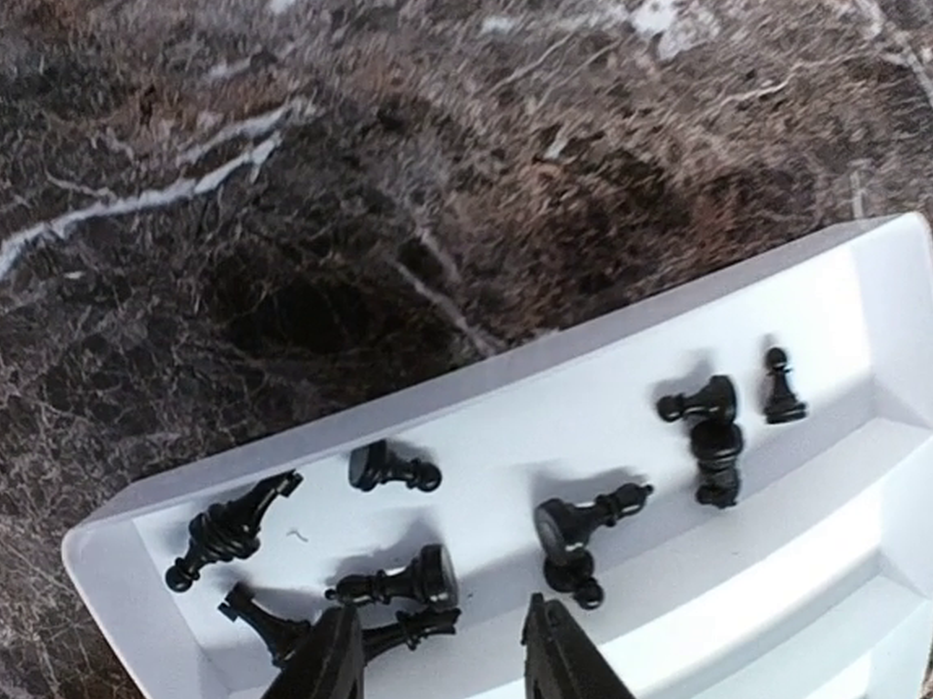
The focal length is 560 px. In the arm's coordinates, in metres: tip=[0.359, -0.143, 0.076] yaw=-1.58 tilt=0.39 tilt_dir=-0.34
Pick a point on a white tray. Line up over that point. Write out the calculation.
White tray: pixel (787, 605)
Spot straight below the gripper: (415, 514)
Error right in the image ≈ 0.145 m
Error up in the image ≈ -0.061 m
Image right, in the arm's axes = (cos(yaw), sin(yaw)) = (cos(-1.58), sin(-1.58)) = (-0.009, -1.000)
Image up, in the arm's axes = (-sin(yaw), cos(yaw)) = (1.000, -0.009)
Move = error right · image right + error up · image up = 0.145 · (-0.009, -1.000) + (-0.061) · (1.000, -0.009) = (-0.062, -0.144) m
Target = tip + move = (0.359, -0.143) + (-0.062, -0.144) = (0.297, -0.287) m
Distance to move = √((-0.062)² + (-0.144)²) = 0.157 m
Lined up before the move (within 0.02 m)? 0.157 ≥ 0.02, so no
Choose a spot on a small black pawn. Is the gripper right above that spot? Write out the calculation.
Small black pawn: pixel (223, 532)
Spot straight below the gripper: (415, 514)
Error right in the image ≈ -0.052 m
Error up in the image ≈ 0.000 m
Image right, in the arm's axes = (cos(yaw), sin(yaw)) = (cos(-1.58), sin(-1.58)) = (-0.009, -1.000)
Image up, in the arm's axes = (-sin(yaw), cos(yaw)) = (1.000, -0.009)
Move = error right · image right + error up · image up = -0.052 · (-0.009, -1.000) + 0.000 · (1.000, -0.009) = (0.000, 0.052) m
Target = tip + move = (0.359, -0.143) + (0.000, 0.052) = (0.359, -0.091) m
Distance to move = √(0.000² + 0.052²) = 0.052 m
Lined up (within 0.02 m)? 0.052 ≥ 0.02, so no
